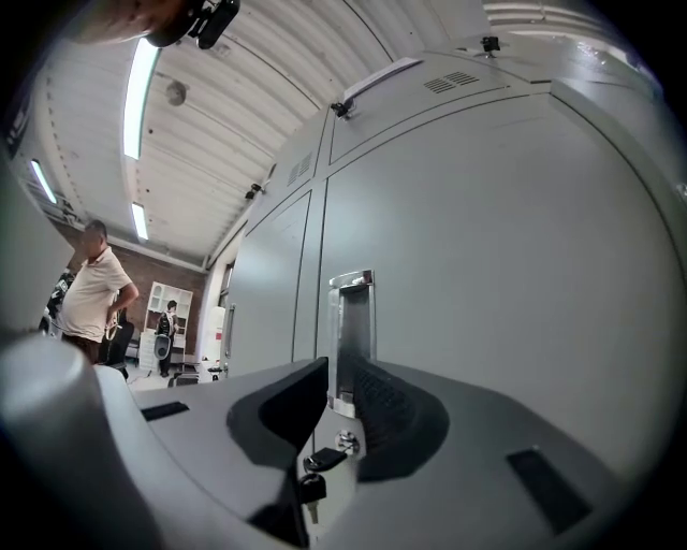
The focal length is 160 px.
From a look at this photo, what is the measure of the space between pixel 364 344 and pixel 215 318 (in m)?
1.505

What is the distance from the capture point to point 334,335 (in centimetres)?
11.7

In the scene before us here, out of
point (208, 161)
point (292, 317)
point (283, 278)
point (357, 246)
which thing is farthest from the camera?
point (208, 161)

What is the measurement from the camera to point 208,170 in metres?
1.428

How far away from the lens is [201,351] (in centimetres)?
235.4

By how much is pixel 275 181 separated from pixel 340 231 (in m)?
0.333

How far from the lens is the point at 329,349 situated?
0.118m

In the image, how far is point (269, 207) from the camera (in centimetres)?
30.9

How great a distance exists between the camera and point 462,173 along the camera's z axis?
87 millimetres

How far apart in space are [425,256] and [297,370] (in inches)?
4.00

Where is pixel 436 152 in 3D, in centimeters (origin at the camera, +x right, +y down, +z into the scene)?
(7.7, -10.2, 10.4)

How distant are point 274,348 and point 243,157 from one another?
6.967ft

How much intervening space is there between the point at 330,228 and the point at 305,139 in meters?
0.362

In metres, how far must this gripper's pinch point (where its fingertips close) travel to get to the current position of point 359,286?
0.049

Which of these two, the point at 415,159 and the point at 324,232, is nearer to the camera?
the point at 415,159

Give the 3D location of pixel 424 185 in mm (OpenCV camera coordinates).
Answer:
(61, -67, 105)

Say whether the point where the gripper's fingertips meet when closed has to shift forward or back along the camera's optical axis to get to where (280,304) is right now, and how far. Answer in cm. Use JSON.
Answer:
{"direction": "forward", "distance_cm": 7.0}

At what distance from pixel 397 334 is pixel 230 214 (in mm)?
3000

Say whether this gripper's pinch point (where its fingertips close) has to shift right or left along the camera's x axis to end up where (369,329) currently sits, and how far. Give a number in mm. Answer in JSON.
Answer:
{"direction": "right", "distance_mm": 26}

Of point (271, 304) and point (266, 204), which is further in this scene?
point (266, 204)

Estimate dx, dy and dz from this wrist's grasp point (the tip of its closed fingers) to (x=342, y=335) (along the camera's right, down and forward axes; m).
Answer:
(0.007, -0.005, 0.016)

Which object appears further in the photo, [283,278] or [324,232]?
[283,278]

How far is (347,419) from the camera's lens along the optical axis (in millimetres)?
88

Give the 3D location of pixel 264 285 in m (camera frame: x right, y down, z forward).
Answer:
(-0.112, 0.015, 0.217)

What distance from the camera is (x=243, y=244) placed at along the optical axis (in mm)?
360

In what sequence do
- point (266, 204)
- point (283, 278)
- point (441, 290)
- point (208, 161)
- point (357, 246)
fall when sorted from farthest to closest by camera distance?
point (208, 161)
point (266, 204)
point (283, 278)
point (357, 246)
point (441, 290)

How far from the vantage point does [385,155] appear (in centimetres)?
14.0
